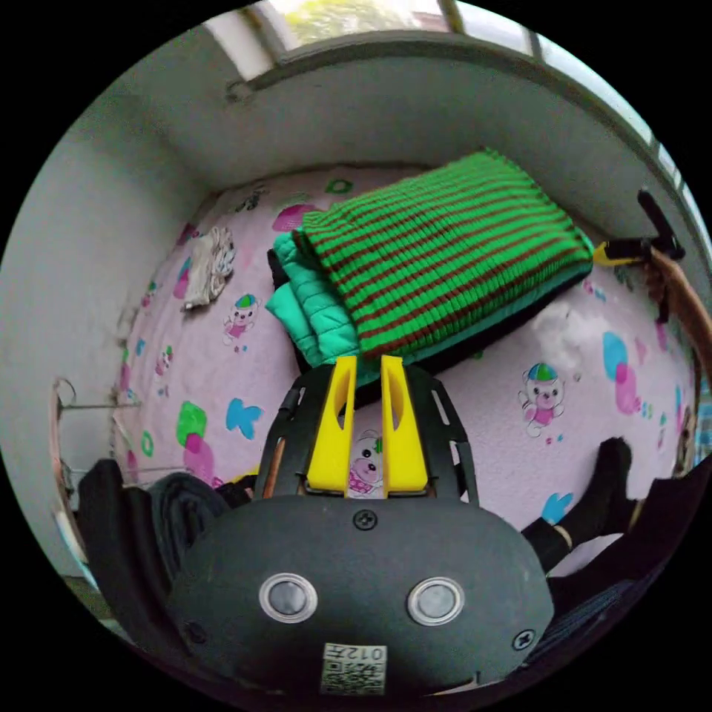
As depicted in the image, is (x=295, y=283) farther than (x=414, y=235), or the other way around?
(x=295, y=283)

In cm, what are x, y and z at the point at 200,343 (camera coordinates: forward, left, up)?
(39.3, 35.5, 4.4)

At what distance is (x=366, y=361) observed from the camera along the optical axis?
7.23 inches

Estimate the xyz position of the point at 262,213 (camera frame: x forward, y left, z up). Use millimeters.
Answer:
(466, 270, 418)

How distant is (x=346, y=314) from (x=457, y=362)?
0.187m

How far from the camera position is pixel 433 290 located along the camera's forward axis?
16.5 centimetres

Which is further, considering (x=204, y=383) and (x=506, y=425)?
(x=204, y=383)

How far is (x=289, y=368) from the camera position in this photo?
333 mm

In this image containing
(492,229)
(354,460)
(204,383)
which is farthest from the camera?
(204,383)

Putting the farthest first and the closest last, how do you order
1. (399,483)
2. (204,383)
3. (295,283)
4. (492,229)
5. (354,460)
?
1. (204,383)
2. (354,460)
3. (295,283)
4. (492,229)
5. (399,483)

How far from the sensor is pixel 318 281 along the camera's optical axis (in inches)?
8.60

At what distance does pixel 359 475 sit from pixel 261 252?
1.633ft

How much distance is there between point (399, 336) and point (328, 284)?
3.95 inches

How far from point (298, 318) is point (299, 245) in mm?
89

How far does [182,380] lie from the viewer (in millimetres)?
380

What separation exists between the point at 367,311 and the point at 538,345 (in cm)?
29.8

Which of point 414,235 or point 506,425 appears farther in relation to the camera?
point 506,425

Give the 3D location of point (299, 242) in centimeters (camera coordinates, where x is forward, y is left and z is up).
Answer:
(21.7, 6.9, 14.0)

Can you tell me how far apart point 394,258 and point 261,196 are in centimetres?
63.6

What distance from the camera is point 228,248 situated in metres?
0.441

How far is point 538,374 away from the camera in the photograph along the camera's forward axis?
0.255 metres

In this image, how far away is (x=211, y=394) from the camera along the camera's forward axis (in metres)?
0.353

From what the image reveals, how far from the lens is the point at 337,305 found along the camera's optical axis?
201 millimetres
